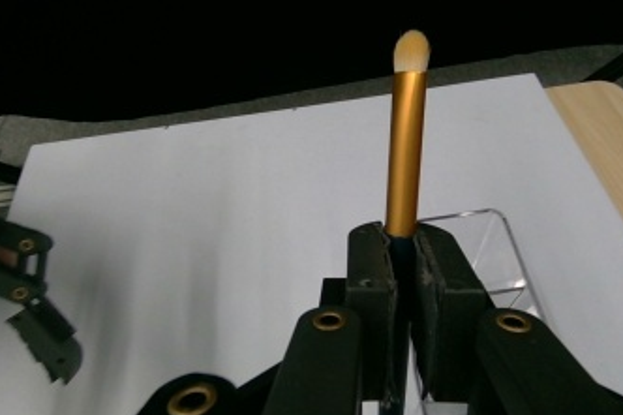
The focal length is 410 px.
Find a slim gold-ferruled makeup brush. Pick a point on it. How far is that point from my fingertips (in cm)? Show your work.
Where the fingertips would meet: at (388, 249), depth ≈ 11.2 cm
Slim gold-ferruled makeup brush: at (413, 51), depth ≈ 8.4 cm
Forward = object depth - fingertip depth = 8.4 - 11.2 = -2.8 cm
Right of the fingertips ≈ 0.3 cm
Down from the fingertips ≈ -4.2 cm
Straight-line distance = √(forward² + right² + down²) = √((-2.8)² + 0.3² + (-4.2)²) = 5.1 cm
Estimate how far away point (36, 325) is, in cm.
18.5
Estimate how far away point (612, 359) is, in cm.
27.3
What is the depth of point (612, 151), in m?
0.395
